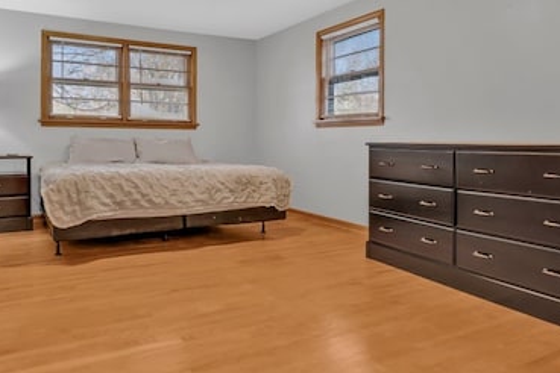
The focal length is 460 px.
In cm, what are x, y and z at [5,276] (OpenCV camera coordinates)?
(-179, 58, 298)

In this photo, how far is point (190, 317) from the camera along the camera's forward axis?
2360 mm

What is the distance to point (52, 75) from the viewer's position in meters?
5.08

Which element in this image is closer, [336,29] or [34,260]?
[34,260]

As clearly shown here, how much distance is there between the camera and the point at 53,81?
5.11 m

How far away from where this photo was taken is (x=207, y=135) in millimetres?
6067

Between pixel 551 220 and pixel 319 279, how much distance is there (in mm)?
1358

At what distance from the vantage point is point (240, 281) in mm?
2986

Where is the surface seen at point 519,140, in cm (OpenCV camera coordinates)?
(163, -32, 319)

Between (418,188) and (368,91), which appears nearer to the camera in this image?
(418,188)

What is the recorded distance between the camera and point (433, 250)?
3071 millimetres

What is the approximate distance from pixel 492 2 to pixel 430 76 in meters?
0.73

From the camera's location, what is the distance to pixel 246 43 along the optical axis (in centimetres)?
627

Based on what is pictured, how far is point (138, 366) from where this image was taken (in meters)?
1.85

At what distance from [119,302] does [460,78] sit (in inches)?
114

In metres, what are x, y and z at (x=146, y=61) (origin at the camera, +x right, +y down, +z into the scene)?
(-1.69, -1.58, 5.64)

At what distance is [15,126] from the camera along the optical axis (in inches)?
193

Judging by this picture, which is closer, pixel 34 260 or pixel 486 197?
pixel 486 197

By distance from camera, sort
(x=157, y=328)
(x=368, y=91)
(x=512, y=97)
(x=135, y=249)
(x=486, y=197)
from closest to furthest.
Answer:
1. (x=157, y=328)
2. (x=486, y=197)
3. (x=512, y=97)
4. (x=135, y=249)
5. (x=368, y=91)

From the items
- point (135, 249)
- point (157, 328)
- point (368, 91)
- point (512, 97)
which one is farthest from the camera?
point (368, 91)

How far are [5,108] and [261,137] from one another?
10.1 feet

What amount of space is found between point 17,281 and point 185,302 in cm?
118

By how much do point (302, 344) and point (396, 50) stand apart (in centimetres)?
297
